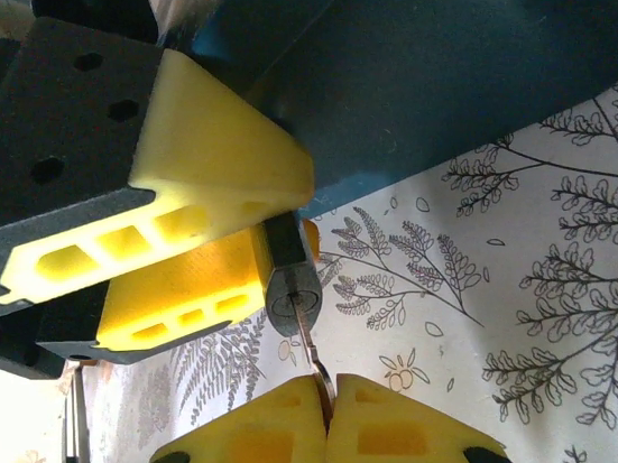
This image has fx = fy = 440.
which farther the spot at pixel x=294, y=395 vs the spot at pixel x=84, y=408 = spot at pixel x=84, y=408
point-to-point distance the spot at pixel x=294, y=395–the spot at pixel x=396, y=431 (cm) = 2.0
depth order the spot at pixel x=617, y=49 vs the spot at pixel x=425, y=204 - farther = spot at pixel x=425, y=204
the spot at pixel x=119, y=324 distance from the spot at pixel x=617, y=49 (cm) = 12.7
